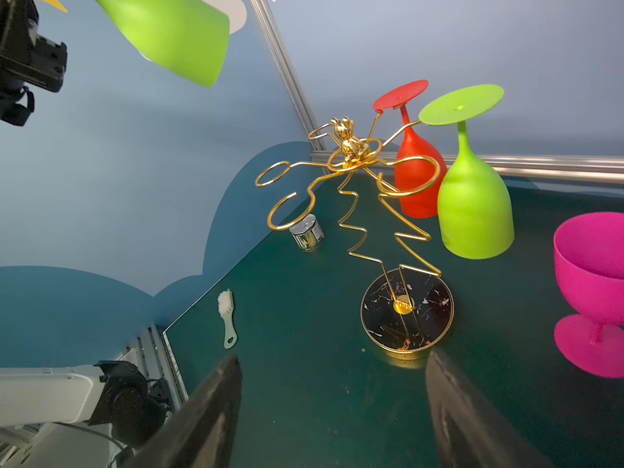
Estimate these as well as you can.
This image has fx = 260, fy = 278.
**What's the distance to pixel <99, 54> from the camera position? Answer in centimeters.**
About 58.6 centimeters.

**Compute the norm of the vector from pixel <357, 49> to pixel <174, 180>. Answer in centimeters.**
57.4 centimeters

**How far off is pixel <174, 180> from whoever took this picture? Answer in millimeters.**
It's 731 millimeters away.

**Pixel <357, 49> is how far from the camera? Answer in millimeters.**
Approximately 617 millimeters.

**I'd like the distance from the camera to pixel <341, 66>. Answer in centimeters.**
It's 68.2 centimeters away.

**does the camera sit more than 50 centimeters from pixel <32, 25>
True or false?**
False

